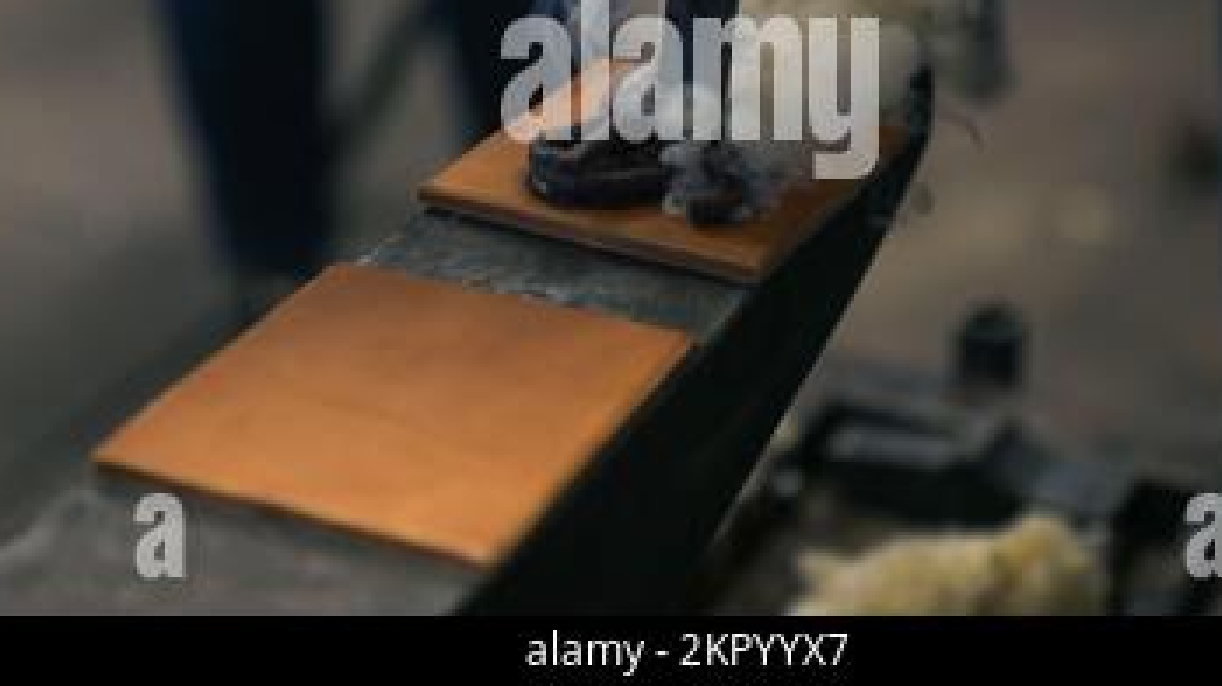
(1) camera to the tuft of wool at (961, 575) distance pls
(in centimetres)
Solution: Approximately 103.1 centimetres
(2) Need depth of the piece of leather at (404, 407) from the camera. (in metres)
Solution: Approximately 0.754 metres
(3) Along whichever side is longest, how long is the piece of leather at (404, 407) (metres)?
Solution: Approximately 0.117 metres
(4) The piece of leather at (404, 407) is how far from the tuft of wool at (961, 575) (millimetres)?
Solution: Approximately 315 millimetres
